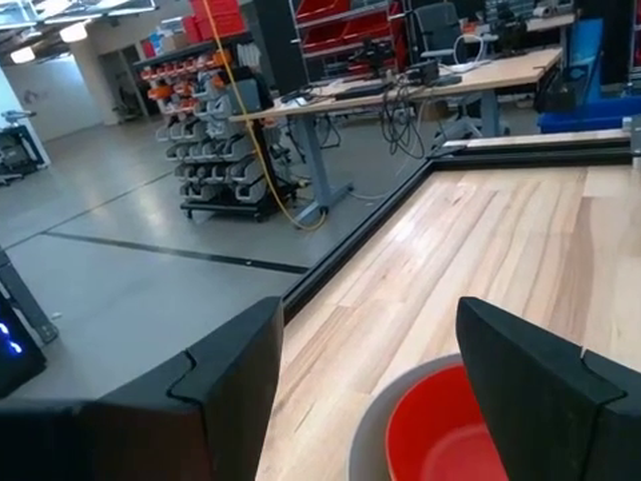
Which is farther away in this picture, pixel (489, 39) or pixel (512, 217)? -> pixel (489, 39)
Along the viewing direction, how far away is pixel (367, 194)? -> 3.21 m
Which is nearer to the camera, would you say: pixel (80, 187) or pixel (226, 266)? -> pixel (226, 266)
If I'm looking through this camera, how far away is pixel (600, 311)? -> 0.37 m
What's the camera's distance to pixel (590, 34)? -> 2.67 m
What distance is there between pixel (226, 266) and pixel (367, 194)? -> 1.19 m
